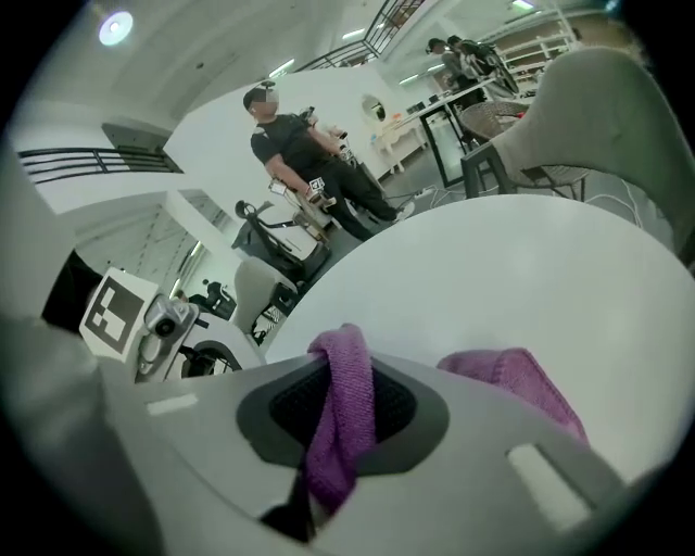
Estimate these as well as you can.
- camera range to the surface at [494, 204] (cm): 14
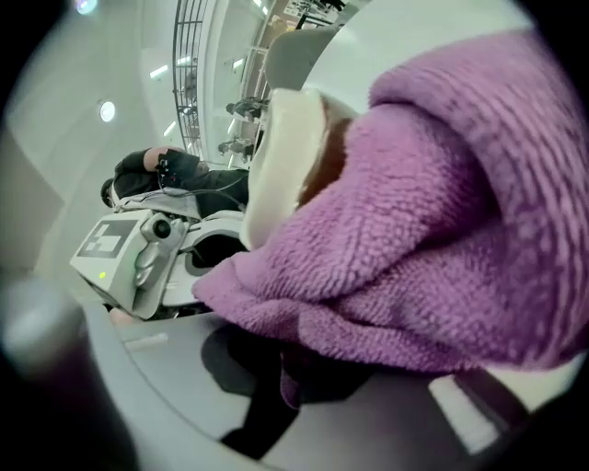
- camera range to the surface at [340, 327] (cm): 5
